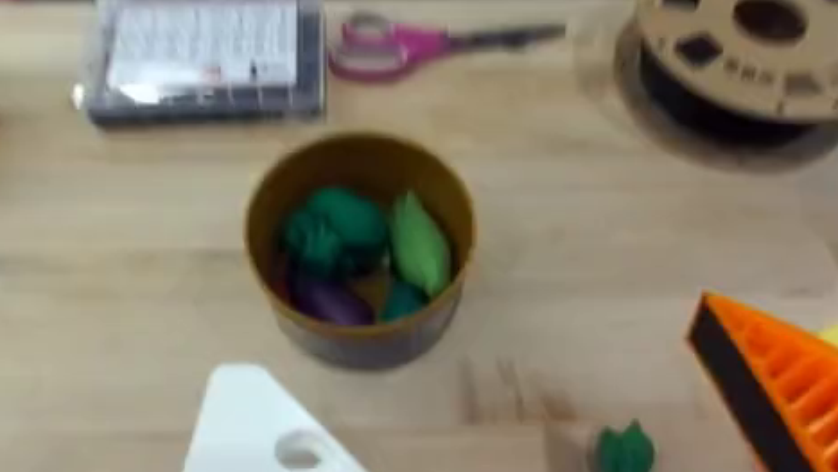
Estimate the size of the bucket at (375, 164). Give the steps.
Real size ≈ 15.2 cm
Opposite edges: (324, 359), (386, 136)
Size in the image = sqrt((386 - 324)^2 + (359 - 136)^2) = 231 px
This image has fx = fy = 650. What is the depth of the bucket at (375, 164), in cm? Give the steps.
Distance = focal length * real size / size in the image = 650 * 15.2 / 231 = 42.8 cm
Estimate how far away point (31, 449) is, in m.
0.431
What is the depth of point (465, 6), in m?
0.606
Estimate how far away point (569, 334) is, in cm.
46.2
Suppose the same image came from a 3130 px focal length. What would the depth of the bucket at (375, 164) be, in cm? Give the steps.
Distance = focal length * real size / size in the image = 3130 * 15.2 / 231 = 206.0 cm
